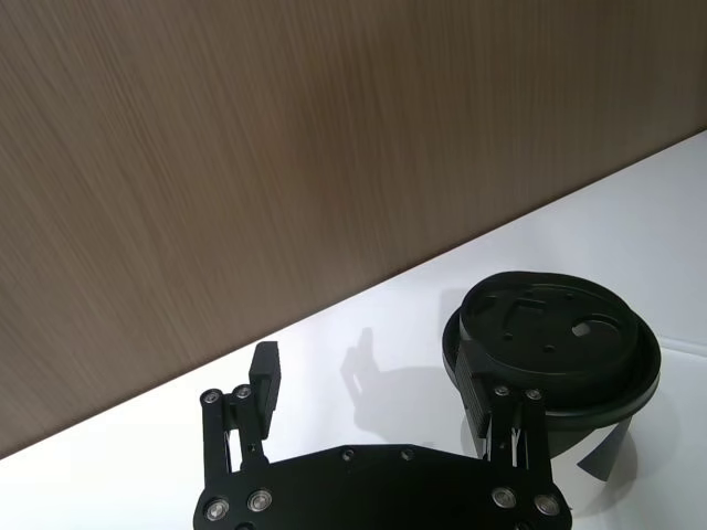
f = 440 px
Which object lies further away from the lens, the spot at pixel (102, 215) or the spot at pixel (354, 135)? Answer: The spot at pixel (354, 135).
Depth estimate for the spot at pixel (192, 342), please. Answer in cm. Roughly is fine. Answer: 37cm.
the depth at the spot at pixel (611, 240) (cm)? Roughly is fine. Answer: 41cm.
In this picture, how far from the camera is the spot at pixel (214, 183) (cm)? Roughly is fine. Answer: 33cm.
Is the spot at pixel (116, 110) in front of the spot at pixel (212, 258), as seen from the camera? Answer: Yes.
Measure the spot at pixel (354, 135) to the spot at pixel (102, 215), straight line. Answer in cm. Roughly is fine. Answer: 20cm.
